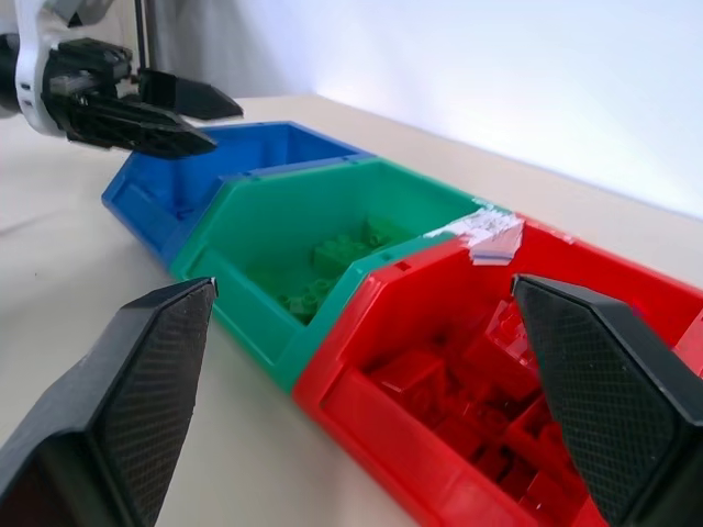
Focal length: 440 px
What is the distance between the camera and point (595, 368), in m? No need to be exact. -> Approximately 0.07 m.
I'd like to know which is nearer the camera: point (345, 424) or point (164, 177). -> Point (345, 424).
Work out whether point (532, 288) or point (89, 137) is the more distant one. -> Point (89, 137).
